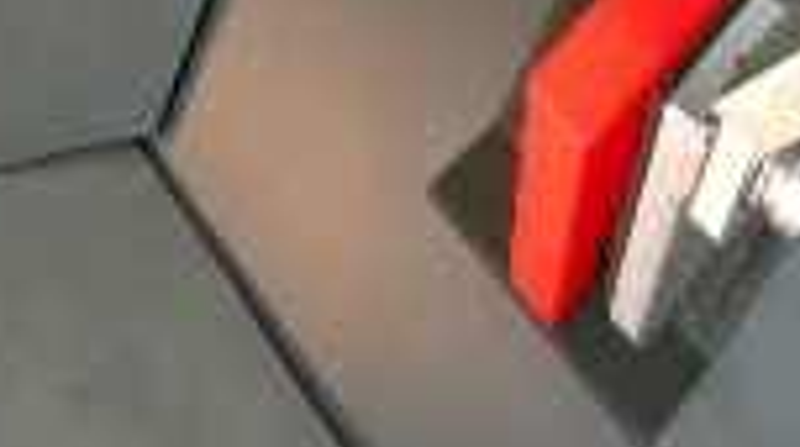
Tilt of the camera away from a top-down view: 32°
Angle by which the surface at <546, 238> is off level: 49°
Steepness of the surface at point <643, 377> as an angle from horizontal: 52°
